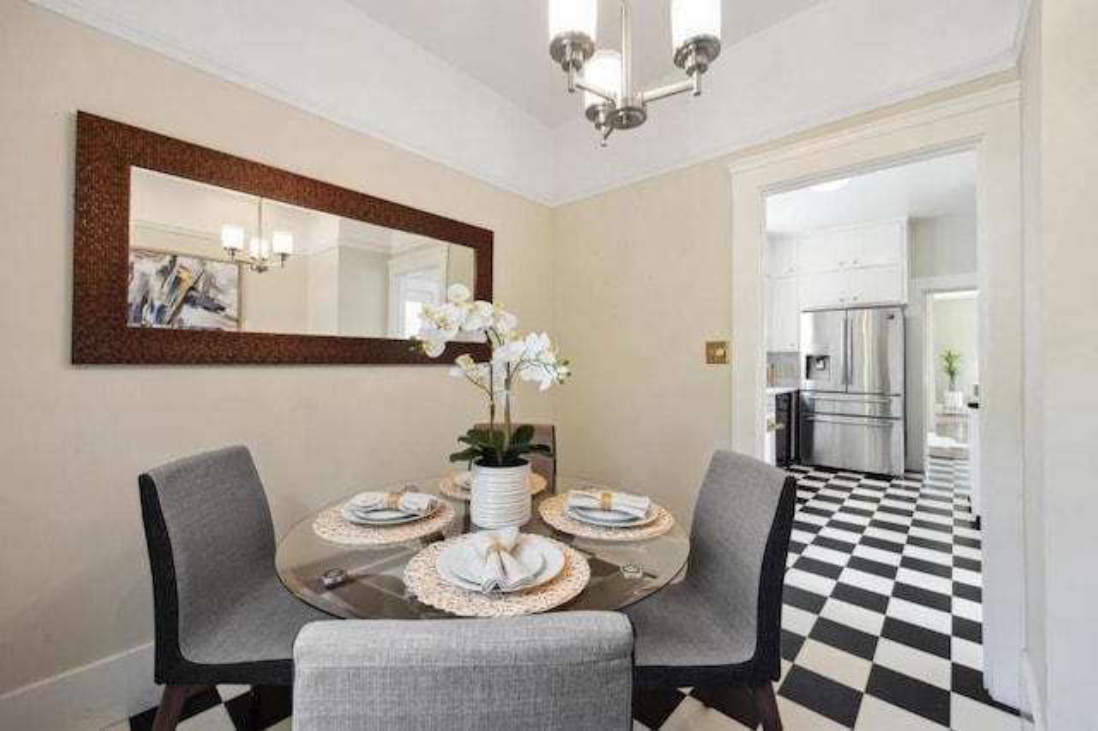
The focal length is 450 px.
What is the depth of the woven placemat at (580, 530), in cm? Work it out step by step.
Endpoints: (538, 512), (673, 527)
Physical size ≈ 37.1 cm
Size in the image = √((673 − 538)² + (527 − 512)²) = 136 px
Distance from the camera = focal length × physical size / size in the image = 450 × 37.1 / 136 = 122.8 cm
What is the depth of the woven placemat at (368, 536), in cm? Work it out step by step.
Endpoints: (311, 525), (452, 521)
Physical size ≈ 38.2 cm
Size in the image = √((452 − 311)² + (525 − 521)²) = 141 px
Distance from the camera = focal length × physical size / size in the image = 450 × 38.2 / 141 = 121.9 cm
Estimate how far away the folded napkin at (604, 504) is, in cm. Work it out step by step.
Endpoints: (567, 494), (650, 507)
Physical size ≈ 25.1 cm
Size in the image = √((650 − 567)² + (507 − 494)²) = 84 px
Distance from the camera = focal length × physical size / size in the image = 450 × 25.1 / 84 = 134.5 cm
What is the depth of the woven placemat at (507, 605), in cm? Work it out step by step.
Endpoints: (401, 577), (590, 579)
Physical size ≈ 36.8 cm
Size in the image = √((590 − 401)² + (579 − 577)²) = 189 px
Distance from the camera = focal length × physical size / size in the image = 450 × 36.8 / 189 = 87.6 cm
